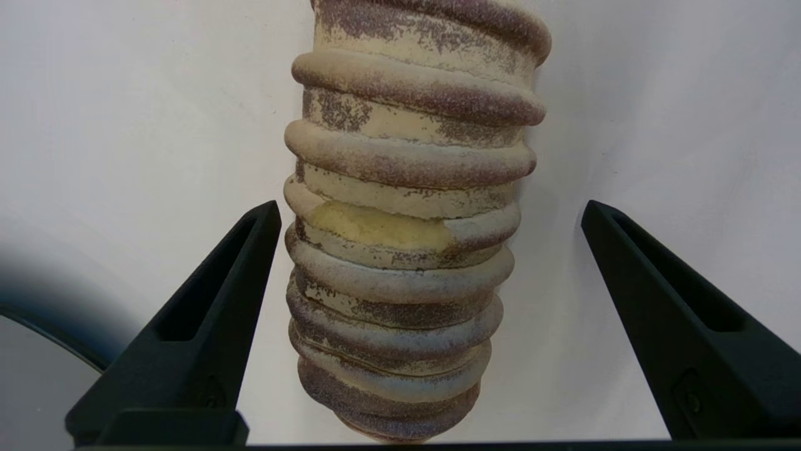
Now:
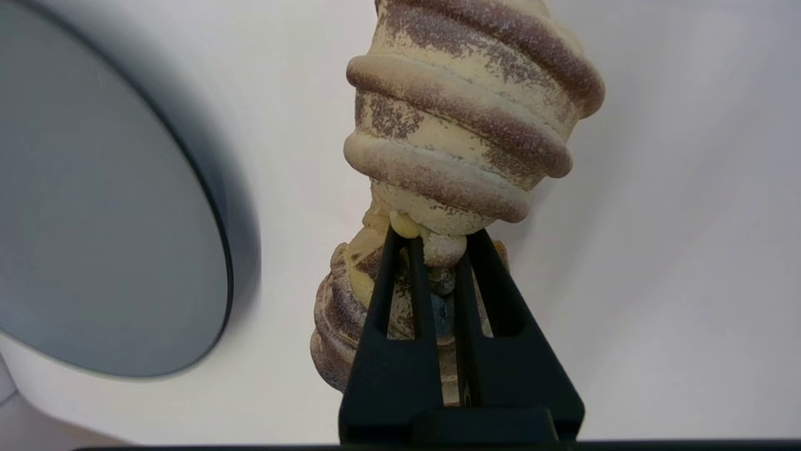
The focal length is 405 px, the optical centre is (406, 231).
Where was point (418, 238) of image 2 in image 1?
moved
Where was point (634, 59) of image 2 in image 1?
[555, 341]
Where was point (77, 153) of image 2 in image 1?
[44, 395]
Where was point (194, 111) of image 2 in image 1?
hidden
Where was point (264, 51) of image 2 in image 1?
hidden
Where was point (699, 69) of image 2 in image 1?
[610, 350]
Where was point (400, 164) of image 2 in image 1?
moved
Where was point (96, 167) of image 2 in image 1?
[63, 406]
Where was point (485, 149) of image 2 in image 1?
moved
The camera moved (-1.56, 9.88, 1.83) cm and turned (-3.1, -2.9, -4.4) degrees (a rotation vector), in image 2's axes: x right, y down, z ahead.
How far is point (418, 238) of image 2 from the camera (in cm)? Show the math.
In image 1: it moved, so can't triangulate
Depth ≈ 10.4 cm
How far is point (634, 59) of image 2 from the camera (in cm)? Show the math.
In image 1: (555, 341)
Lens distortion: small
With the camera's turn undone = (555, 341) rotated by (3.1, 2.9, 4.4) degrees = (568, 332)
Shift in y = 332 - 59 = 273 px
Pixels from centre = 332 - 231 = 101 px
Depth = (focal length * move down - pixels from centre * move ahead) / shift = (405 * 9.88 - 101 * 1.83) / 273 = (4001.4 - 184.83) / 273 = 3816.57 / 273 = 14.0 cm
